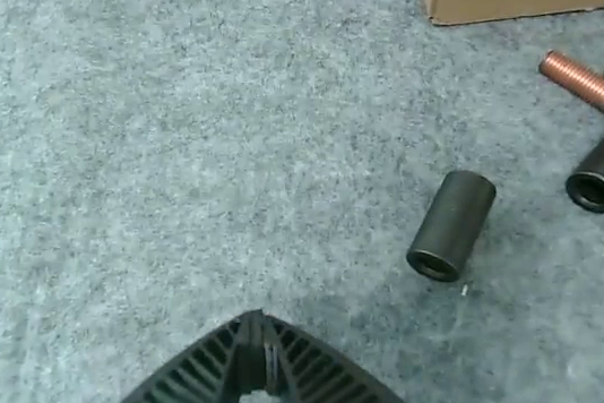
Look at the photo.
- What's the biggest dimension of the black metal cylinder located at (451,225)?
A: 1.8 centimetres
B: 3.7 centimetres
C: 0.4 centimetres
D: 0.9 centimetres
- B: 3.7 centimetres
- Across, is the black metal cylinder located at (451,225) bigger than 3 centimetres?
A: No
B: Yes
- A: No
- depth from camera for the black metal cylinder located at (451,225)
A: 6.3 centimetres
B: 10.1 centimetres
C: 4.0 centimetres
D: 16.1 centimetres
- D: 16.1 centimetres
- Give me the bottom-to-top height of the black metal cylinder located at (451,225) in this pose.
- 1.6 centimetres
